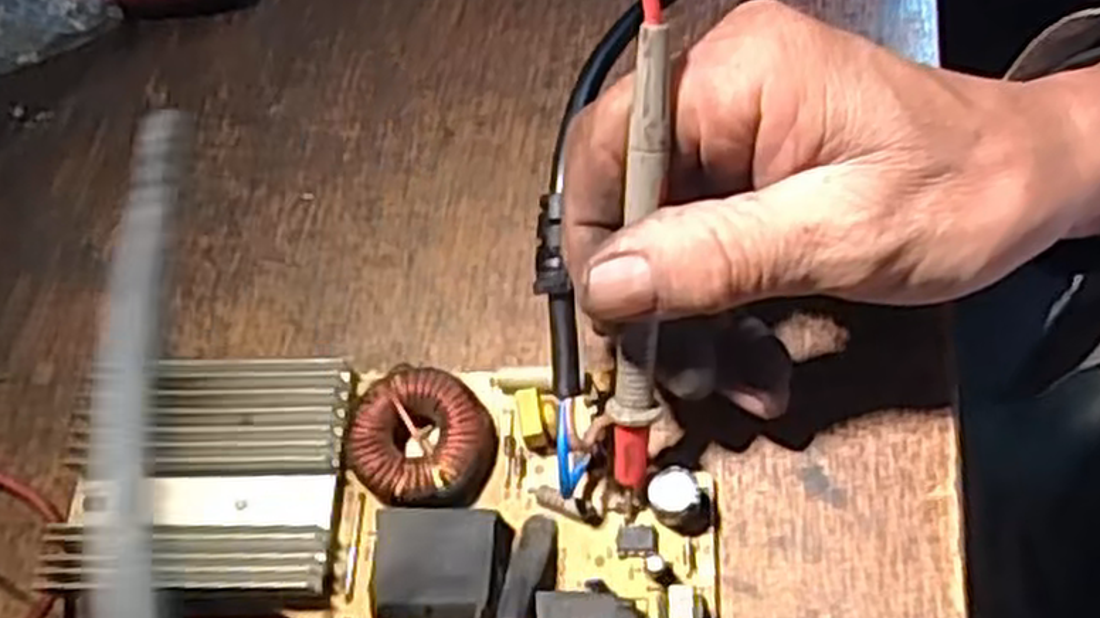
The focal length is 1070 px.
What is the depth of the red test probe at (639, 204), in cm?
24.5
